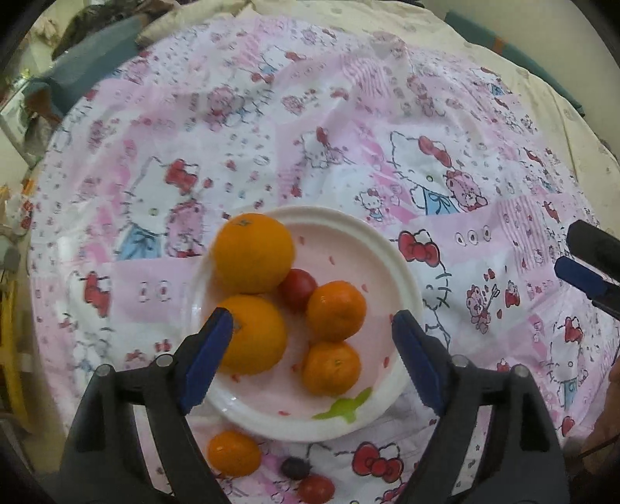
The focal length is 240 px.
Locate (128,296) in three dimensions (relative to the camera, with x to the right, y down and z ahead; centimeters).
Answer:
(-16.9, 4.4, 17.1)

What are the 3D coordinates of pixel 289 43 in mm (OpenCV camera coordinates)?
(-48, -445, 375)

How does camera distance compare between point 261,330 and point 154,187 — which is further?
point 154,187

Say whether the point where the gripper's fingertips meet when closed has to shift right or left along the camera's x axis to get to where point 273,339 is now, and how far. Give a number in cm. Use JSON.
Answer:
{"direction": "left", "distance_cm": 2.5}

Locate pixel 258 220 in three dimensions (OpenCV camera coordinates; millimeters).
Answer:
(-39, -21, 172)

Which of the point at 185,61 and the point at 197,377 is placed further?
the point at 185,61

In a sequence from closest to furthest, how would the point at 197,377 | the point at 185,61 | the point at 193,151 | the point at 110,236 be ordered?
the point at 197,377
the point at 110,236
the point at 193,151
the point at 185,61

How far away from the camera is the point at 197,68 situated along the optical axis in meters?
0.312

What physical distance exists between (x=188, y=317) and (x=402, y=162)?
0.288 meters

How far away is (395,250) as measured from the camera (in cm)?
20.0

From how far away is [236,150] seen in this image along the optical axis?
25.0 cm

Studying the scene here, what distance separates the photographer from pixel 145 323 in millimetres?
167

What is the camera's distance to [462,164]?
26.6 cm

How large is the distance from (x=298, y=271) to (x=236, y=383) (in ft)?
0.352

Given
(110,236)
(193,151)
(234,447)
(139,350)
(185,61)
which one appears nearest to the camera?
(234,447)

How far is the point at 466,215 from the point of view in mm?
237

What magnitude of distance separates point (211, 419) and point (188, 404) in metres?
0.137

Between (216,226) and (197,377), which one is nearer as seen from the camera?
(197,377)

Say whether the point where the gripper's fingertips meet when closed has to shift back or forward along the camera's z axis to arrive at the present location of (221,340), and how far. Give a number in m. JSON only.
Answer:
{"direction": "back", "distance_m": 0.035}

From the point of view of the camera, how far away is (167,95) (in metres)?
0.243

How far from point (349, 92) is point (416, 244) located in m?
0.230

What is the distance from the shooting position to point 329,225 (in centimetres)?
21.7

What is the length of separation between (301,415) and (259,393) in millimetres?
38

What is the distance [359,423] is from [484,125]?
0.520 metres

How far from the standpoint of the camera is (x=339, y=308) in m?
0.154

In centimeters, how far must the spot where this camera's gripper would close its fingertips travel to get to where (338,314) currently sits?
3.1

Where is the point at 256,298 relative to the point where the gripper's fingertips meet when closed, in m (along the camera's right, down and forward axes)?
(-0.039, 0.001, 0.035)
